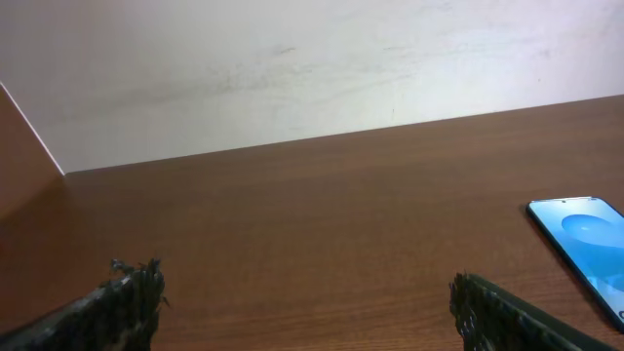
Q: how far are the fingertips from the phone near (579, 220), in m? A rough figure will do.
=> 0.36 meters
